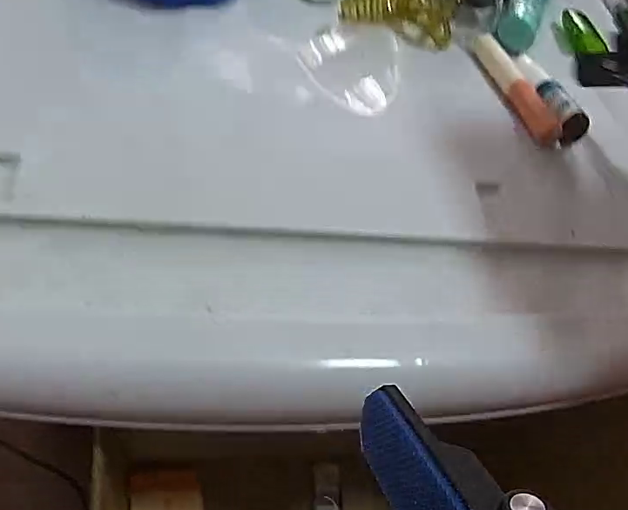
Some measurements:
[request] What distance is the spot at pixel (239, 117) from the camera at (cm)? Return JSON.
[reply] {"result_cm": 24.0}
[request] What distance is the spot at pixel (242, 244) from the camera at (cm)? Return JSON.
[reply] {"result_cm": 20.9}
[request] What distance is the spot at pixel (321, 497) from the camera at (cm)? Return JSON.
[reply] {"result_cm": 48.1}
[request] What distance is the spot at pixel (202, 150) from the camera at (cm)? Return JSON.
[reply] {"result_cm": 22.5}
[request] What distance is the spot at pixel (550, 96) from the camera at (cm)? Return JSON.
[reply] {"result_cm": 28.3}
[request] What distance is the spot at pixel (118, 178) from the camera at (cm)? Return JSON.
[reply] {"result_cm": 20.7}
